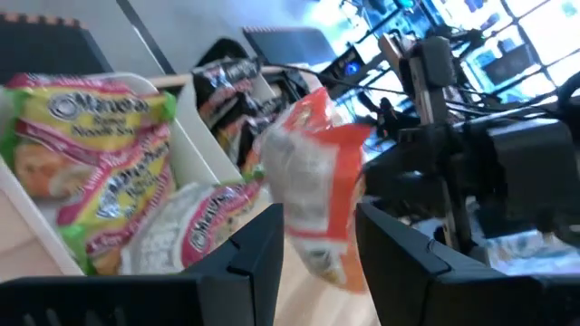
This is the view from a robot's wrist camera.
Prompt: Can you tell me the distance from the gripper's fingers to the packet @ (313, 155)?
A. 0.20 m
B. 0.03 m
C. 0.06 m
D. 0.11 m
Response: C

